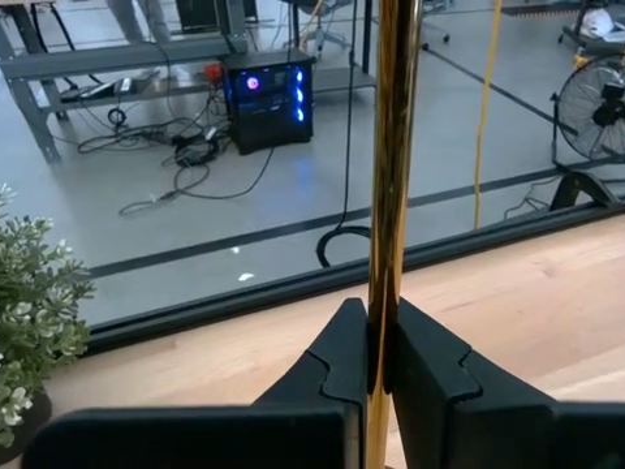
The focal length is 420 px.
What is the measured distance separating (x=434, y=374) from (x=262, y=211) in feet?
6.138

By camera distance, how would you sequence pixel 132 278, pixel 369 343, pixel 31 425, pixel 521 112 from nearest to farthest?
pixel 369 343 → pixel 31 425 → pixel 132 278 → pixel 521 112

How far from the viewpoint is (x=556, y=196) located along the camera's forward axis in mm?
593

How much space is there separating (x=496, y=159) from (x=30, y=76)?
239.6 centimetres

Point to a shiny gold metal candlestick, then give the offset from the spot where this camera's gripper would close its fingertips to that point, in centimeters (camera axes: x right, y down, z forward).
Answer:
[391, 170], offset (-0.2, -3.1, -3.9)

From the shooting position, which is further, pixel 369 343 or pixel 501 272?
pixel 501 272

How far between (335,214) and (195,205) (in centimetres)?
64.5

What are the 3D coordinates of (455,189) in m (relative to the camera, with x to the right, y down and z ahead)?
(0.702, -0.221, 2.048)

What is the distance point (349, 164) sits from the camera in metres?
2.221

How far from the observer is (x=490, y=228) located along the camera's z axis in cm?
49.6

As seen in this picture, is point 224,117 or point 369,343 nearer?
point 369,343

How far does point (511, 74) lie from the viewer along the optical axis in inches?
128.47

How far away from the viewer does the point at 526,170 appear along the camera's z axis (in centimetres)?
219.2

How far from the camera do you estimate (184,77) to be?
2.424m

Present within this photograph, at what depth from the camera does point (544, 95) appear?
292.4cm

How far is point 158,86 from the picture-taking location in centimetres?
237.9

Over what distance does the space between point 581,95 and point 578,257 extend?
211.3 centimetres

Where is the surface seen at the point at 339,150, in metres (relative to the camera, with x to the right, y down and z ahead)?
(0.151, -0.468, 2.358)
